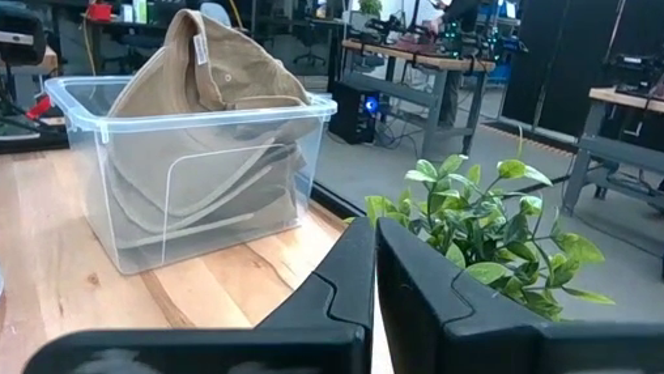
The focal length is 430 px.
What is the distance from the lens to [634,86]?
8.551 feet

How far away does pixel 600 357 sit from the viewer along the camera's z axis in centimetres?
3.4

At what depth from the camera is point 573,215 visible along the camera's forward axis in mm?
2781

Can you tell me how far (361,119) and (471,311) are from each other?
3704 millimetres

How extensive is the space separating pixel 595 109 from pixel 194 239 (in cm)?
286.4

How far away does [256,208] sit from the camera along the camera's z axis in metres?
0.448

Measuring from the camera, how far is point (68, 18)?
12.316ft

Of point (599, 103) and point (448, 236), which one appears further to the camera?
point (599, 103)

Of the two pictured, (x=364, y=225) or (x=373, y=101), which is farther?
(x=373, y=101)

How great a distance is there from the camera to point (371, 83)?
11.947ft

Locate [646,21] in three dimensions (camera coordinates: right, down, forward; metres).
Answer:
(2.876, -1.510, 3.715)

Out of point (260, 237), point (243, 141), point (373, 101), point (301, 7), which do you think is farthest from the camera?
point (301, 7)

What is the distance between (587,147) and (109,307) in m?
2.887

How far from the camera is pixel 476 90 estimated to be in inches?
144.17

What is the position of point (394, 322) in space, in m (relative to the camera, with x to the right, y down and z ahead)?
(0.013, 0.027, 0.087)

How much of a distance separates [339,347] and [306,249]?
1.424 feet

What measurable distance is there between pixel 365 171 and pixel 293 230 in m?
2.673

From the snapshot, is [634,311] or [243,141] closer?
[243,141]

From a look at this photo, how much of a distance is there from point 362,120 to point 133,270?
11.249ft

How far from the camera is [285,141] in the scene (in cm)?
42.3

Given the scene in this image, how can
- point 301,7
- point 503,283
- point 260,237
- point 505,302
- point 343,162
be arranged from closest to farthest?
1. point 505,302
2. point 503,283
3. point 260,237
4. point 343,162
5. point 301,7

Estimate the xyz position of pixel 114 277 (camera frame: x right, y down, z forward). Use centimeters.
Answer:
(-19.3, 8.0, 38.3)

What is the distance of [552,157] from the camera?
12.940 ft
